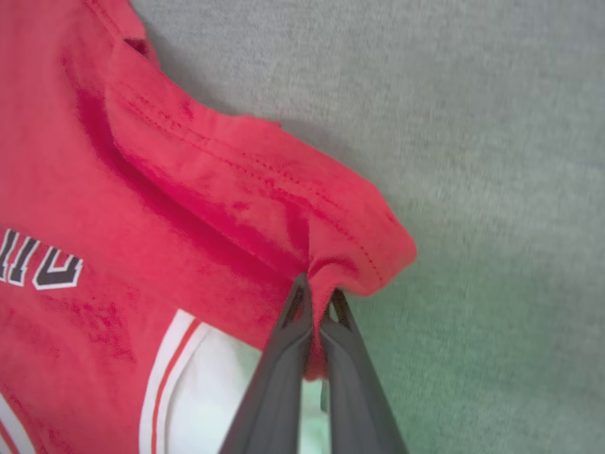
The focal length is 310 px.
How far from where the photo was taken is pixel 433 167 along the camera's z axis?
0.395ft

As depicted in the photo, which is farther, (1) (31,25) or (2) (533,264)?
(1) (31,25)

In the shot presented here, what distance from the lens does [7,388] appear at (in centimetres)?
16.2

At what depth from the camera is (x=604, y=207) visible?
0.352ft

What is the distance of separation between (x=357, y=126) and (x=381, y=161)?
1.8cm

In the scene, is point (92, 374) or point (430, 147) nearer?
point (430, 147)

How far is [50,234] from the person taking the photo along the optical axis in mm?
149

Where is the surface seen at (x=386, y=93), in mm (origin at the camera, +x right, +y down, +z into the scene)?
(34, -55, 127)

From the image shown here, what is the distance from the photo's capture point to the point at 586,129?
111mm

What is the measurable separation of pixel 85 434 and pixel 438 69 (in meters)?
0.230

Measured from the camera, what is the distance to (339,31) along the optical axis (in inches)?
5.30

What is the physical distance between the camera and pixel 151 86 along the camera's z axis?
136 millimetres

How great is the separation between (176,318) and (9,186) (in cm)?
11.6

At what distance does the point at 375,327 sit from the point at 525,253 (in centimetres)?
6.2

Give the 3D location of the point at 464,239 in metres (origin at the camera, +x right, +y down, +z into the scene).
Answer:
(0.061, 0.005, 0.116)

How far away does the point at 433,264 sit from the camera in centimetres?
11.8

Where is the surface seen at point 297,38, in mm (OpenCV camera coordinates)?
(-2, -84, 139)

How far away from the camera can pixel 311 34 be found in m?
0.137

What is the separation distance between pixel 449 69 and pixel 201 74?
11.0cm

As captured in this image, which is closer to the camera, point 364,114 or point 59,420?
point 364,114

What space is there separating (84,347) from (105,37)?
0.151m
